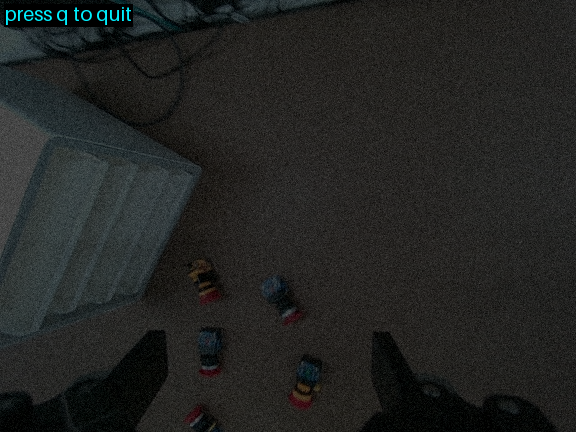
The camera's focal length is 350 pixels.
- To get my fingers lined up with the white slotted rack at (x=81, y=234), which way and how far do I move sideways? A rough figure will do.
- 263 mm left.
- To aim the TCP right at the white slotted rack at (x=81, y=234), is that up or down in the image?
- Up.
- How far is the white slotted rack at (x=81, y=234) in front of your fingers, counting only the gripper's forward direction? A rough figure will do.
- Around 288 mm.
